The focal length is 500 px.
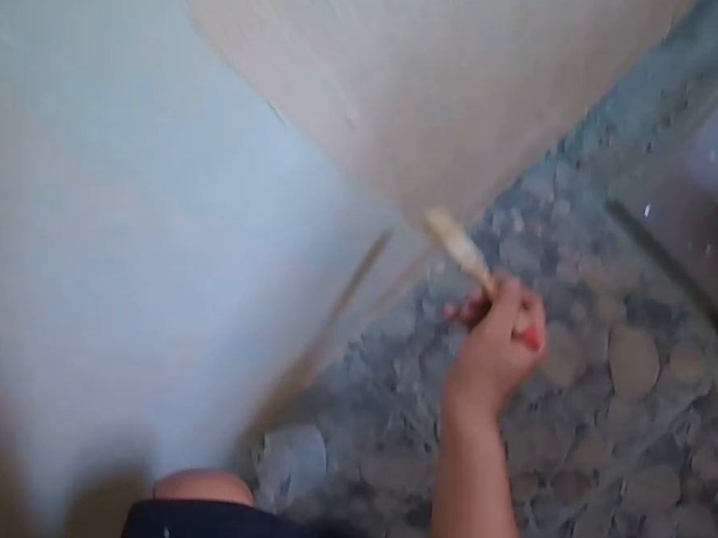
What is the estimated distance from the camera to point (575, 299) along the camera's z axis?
0.614m

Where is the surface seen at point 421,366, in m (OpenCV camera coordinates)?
(0.084, 0.132, 0.664)

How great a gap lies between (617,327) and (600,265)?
87 mm

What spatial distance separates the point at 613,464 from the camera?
1.827ft

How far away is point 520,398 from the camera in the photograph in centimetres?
61.4

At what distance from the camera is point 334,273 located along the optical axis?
0.510 m

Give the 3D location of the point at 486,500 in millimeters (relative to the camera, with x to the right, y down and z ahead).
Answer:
(102, 185, 362)

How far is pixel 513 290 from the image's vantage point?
16.02 inches

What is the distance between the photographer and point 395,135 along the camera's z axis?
403 mm

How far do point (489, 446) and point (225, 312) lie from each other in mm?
247

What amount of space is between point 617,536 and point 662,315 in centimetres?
30.4

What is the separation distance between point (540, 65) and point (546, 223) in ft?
0.768

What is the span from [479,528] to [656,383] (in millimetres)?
366

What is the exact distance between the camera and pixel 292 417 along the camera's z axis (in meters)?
0.698

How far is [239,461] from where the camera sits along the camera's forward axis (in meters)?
0.684

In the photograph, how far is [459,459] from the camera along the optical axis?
37.5cm

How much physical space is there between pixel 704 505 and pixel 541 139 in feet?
1.810

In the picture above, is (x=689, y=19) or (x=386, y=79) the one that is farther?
(x=689, y=19)

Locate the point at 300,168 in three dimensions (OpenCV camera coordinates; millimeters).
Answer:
(-41, -70, 342)
